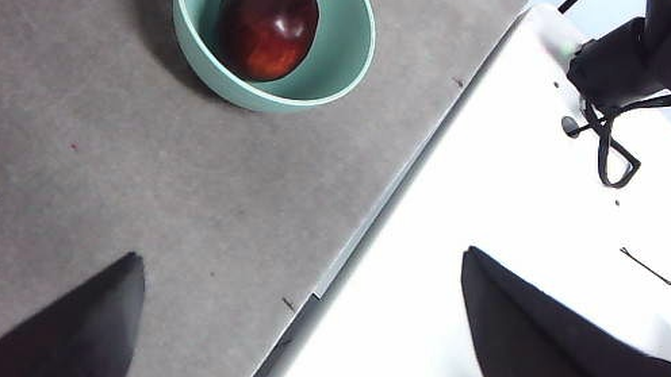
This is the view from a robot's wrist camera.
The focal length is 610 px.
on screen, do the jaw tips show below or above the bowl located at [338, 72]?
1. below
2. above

1

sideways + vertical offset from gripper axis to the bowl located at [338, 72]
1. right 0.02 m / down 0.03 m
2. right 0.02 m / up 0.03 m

1

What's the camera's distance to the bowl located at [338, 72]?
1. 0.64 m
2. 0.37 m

2

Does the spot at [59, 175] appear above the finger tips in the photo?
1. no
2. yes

2

